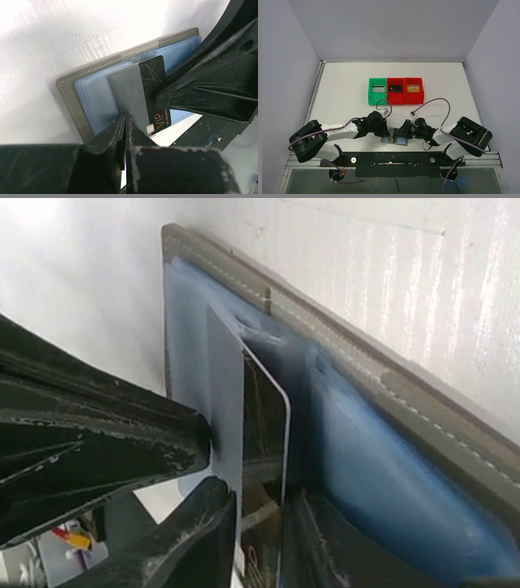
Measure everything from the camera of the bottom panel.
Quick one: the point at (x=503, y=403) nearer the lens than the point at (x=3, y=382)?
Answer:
yes
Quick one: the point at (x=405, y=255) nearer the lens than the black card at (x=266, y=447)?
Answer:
yes
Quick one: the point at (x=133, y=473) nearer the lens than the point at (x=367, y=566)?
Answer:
no
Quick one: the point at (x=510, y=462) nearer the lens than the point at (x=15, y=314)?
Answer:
yes
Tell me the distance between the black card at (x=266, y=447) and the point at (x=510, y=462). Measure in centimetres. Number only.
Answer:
6.4
